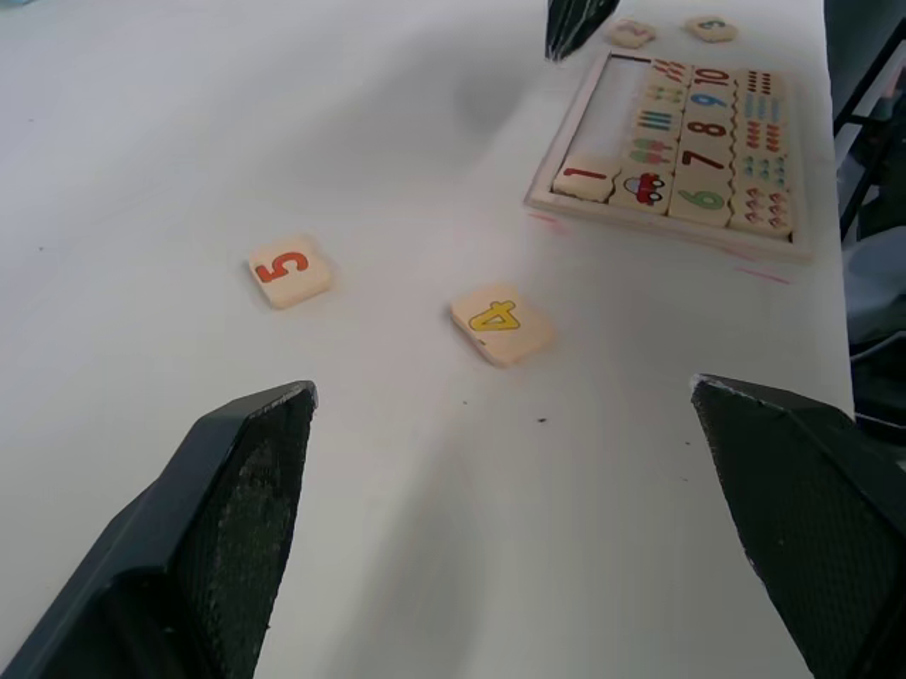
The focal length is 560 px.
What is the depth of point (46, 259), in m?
0.25
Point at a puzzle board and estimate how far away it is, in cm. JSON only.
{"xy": [668, 147], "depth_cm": 30.7}
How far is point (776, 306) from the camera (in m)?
0.23
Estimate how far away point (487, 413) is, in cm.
19.9
